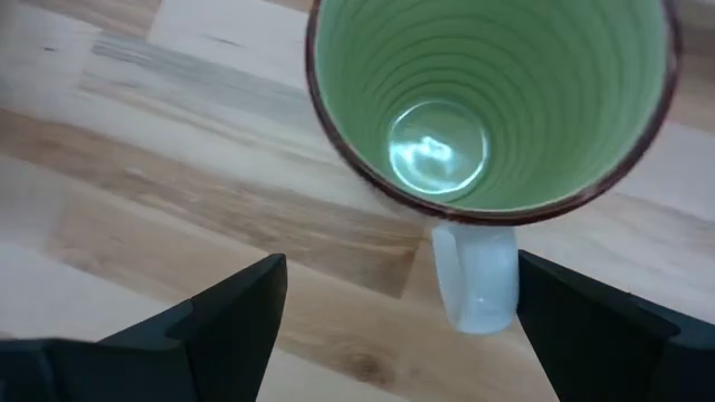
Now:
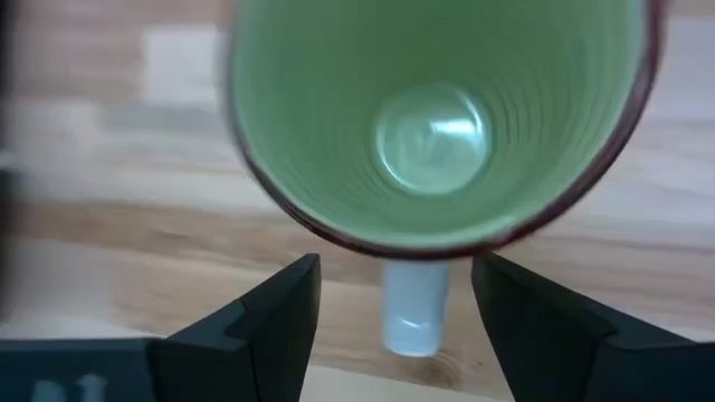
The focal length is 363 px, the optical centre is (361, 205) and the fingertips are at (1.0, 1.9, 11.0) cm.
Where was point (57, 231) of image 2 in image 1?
[12, 145]
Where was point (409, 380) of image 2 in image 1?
[345, 373]
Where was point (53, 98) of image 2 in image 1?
[51, 10]
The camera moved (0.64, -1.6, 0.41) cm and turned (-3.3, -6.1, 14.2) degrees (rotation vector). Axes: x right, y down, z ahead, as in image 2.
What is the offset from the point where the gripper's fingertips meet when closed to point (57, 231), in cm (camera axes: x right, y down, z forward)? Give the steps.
Same point in image 1: (12, 145)
Lens distortion: small
Without the rotation = (12, 145) rotated by (3.3, 6.1, -14.2) degrees = (72, 206)
Shift in y = 206 - 231 = -25 px
Pixels from centre = 206 - 205 = 1 px
Depth = (focal length * move down - pixels from centre * move ahead) / shift = (363 * (-1.6) - 1 * 0.41) / (-25) = (-580.8 - 0.41) / (-25) = -581.21 / (-25) = 23.2 cm
Right of the camera ≈ -19.7 cm
Down from the camera ≈ 1.7 cm
From the fingertips = (right, down, depth) - fingertips = (-19.7, 1.7, 23.2) - (1.0, 1.9, 11.0) = (-20.7, -0.2, 12.2) cm
Would closing now pinch that exact spot? no
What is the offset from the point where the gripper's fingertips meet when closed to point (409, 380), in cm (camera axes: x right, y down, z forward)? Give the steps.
Same point in image 1: (345, 373)
Lens distortion: small
Without the rotation = (345, 373) rotated by (3.3, 6.1, -14.2) degrees = (422, 344)
Shift in y = 344 - 380 = -36 px
Pixels from centre = 344 - 205 = 139 px
Depth = (focal length * move down - pixels from centre * move ahead) / shift = (363 * (-1.6) - 139 * 0.41) / (-36) = (-580.8 - 56.99) / (-36) = -637.79 / (-36) = 17.7 cm
Right of the camera = (x - centre x) * depth / focal length = (409 - 361) * 17.7 / 363 = 2.3 cm
Down from the camera = (y - centre y) * depth / focal length = (380 - 205) * 17.7 / 363 = 8.5 cm
From the fingertips = (right, down, depth) - fingertips = (2.3, 8.5, 17.7) - (1.0, 1.9, 11.0) = (1.3, 6.6, 6.7) cm
Would closing now pinch that exact spot? no
